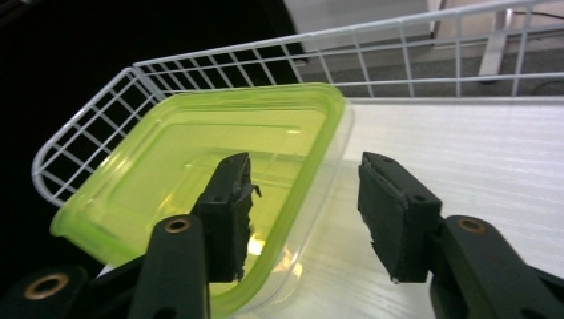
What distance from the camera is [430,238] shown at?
70 millimetres

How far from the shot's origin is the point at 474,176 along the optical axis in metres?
0.133

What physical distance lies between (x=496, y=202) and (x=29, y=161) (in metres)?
1.187

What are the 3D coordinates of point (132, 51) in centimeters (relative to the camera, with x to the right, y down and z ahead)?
(-57.1, -41.4, 110.1)

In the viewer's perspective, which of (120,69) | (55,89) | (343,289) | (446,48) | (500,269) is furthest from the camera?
(446,48)

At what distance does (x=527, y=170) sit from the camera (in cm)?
12.4

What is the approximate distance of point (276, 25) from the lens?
5.572ft

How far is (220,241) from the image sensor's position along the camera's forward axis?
0.240 feet

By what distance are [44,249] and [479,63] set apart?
1912mm

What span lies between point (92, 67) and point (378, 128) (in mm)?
1142

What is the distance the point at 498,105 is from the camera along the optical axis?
15.0cm

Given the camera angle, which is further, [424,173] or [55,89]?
[55,89]

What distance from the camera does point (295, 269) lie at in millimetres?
139

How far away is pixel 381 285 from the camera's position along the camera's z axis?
0.120 meters

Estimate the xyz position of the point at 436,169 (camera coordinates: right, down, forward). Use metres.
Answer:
(0.076, 0.005, 0.142)

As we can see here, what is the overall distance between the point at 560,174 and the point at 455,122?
1.94 inches

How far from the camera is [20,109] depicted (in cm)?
87.3

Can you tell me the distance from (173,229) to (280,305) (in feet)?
0.272

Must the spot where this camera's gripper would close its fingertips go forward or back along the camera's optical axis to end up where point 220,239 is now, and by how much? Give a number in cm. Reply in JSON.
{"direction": "back", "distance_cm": 3.9}

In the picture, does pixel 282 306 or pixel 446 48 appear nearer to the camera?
pixel 282 306

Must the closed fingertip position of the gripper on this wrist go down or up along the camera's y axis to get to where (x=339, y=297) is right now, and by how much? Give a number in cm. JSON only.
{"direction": "down", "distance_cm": 5.2}

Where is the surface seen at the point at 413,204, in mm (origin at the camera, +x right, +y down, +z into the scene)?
(31, 11, 68)

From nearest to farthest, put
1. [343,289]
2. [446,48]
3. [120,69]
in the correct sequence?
[343,289] < [120,69] < [446,48]

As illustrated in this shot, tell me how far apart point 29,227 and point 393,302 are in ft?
3.927

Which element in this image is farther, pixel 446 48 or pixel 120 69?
pixel 446 48

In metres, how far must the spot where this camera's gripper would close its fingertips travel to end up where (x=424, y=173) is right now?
0.069

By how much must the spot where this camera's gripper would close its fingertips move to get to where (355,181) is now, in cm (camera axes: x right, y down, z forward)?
(3.1, 0.6, 4.4)
